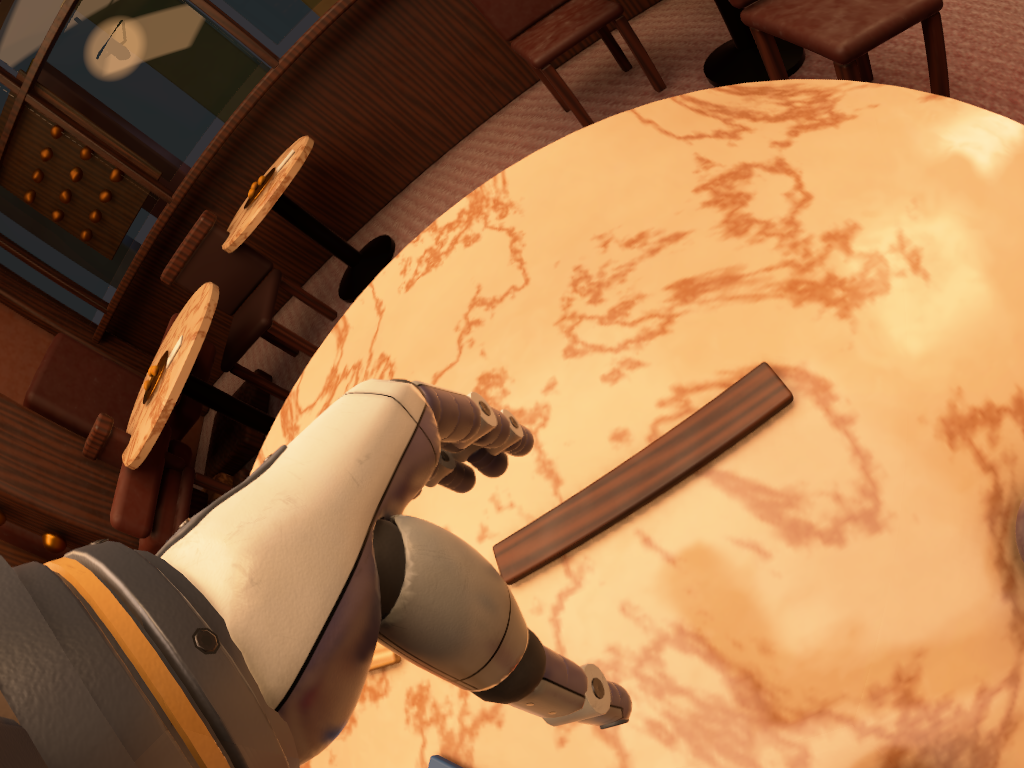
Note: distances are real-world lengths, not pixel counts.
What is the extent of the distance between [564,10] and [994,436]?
2.269 m

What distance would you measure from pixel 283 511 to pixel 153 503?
2.246 meters

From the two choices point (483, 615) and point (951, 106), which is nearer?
point (483, 615)

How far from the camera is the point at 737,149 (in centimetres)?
40.8

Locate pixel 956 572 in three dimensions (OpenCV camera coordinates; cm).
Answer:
(23.8, 10.1, 18.2)

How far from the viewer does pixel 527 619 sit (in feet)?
1.092

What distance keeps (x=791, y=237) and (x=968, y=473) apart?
0.218 m

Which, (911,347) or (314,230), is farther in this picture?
(314,230)

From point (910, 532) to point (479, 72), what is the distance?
2913 mm

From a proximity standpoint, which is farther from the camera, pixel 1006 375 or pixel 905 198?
pixel 905 198

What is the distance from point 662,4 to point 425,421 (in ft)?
10.350

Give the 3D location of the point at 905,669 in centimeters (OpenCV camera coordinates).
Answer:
(20.7, 15.0, 17.7)

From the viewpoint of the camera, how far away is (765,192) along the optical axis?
36.9 centimetres

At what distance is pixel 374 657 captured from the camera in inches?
15.16

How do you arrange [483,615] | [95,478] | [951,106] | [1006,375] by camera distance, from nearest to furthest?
[483,615] → [1006,375] → [951,106] → [95,478]

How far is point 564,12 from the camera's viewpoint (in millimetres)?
1741

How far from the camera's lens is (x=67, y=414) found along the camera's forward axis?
198.7cm

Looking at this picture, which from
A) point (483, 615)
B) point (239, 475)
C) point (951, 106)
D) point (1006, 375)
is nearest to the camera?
point (483, 615)

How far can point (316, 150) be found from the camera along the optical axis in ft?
8.425

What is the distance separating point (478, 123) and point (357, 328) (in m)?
2.467

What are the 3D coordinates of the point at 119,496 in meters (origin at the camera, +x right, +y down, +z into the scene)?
(-1.600, 0.459, 1.584)

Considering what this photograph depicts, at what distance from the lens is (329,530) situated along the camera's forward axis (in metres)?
0.081

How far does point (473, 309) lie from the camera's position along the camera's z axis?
0.536 m
